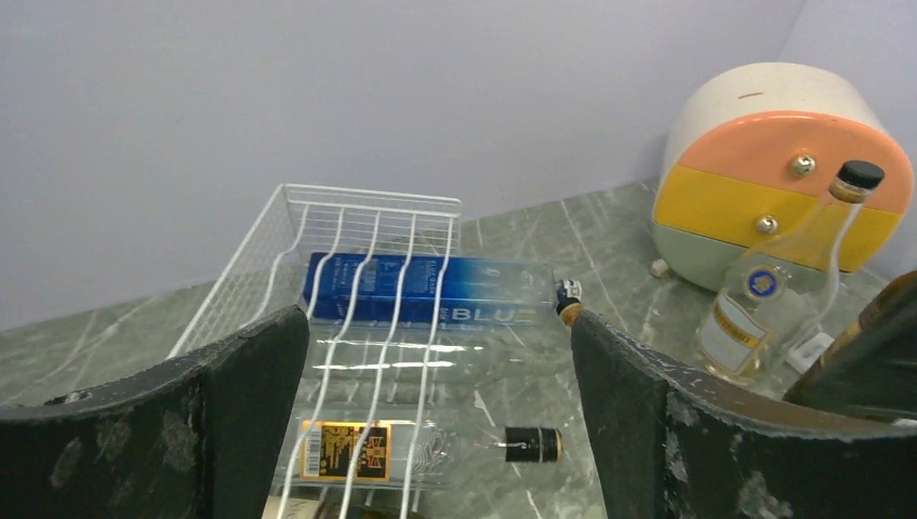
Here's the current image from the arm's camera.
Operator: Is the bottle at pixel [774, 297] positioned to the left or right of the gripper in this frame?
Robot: right
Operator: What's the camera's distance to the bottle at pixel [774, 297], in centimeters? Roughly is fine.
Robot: 43cm
